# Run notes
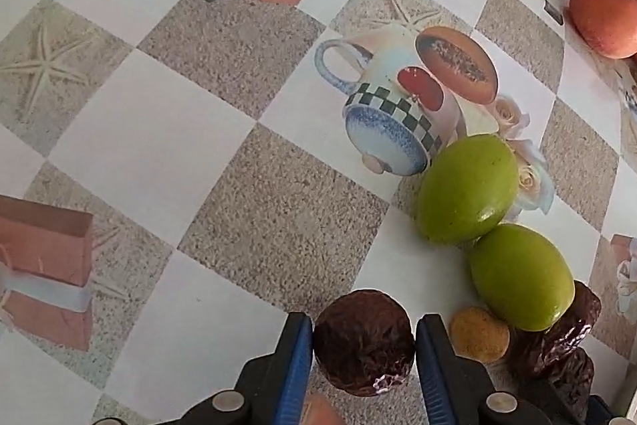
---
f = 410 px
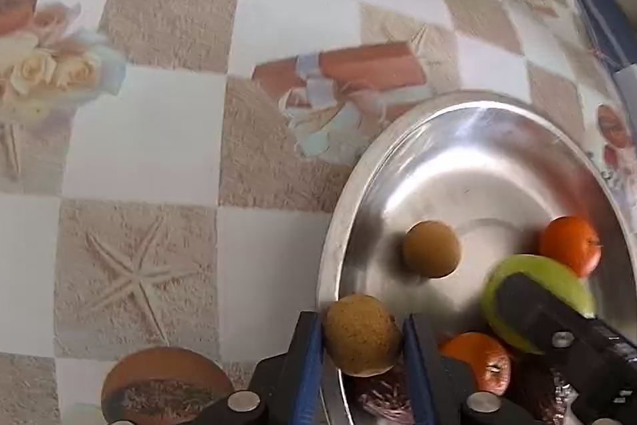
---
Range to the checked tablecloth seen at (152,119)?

15.3 cm

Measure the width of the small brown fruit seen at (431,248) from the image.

2.8 cm

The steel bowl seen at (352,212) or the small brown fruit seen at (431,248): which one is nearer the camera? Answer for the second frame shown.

the steel bowl

